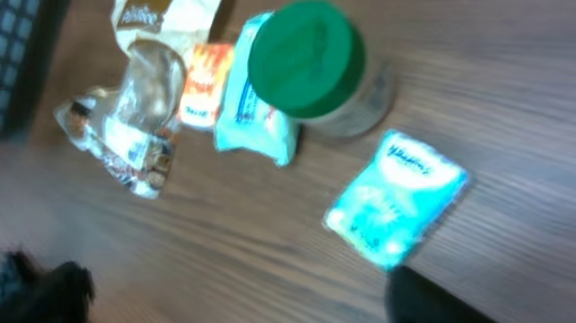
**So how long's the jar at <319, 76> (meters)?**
0.095m.

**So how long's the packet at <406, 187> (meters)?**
0.075m.

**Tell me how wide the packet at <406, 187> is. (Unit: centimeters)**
4.7cm.

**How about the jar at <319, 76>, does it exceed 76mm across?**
No.

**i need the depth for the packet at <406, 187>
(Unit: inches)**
8.3in.

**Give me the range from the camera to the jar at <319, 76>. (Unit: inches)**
7.7in.

